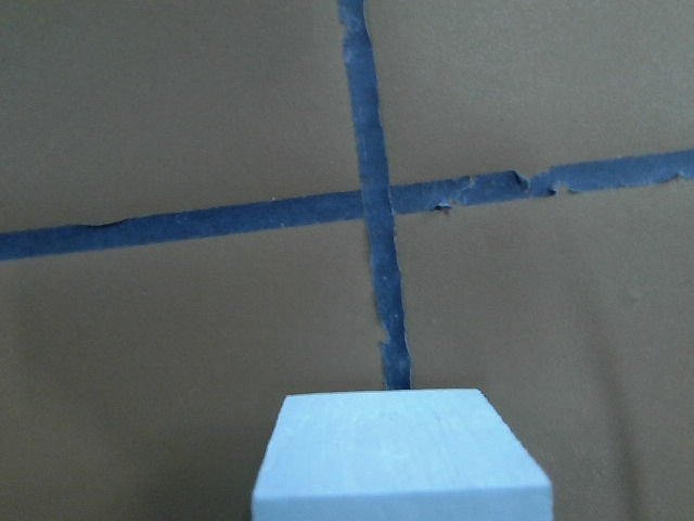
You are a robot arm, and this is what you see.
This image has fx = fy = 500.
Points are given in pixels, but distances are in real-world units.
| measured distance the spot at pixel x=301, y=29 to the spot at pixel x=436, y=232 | 8cm |
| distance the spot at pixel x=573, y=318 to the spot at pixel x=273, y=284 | 10cm |
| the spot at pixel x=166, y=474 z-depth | 17cm |
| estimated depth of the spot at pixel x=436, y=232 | 17cm |
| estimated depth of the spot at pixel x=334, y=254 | 17cm |
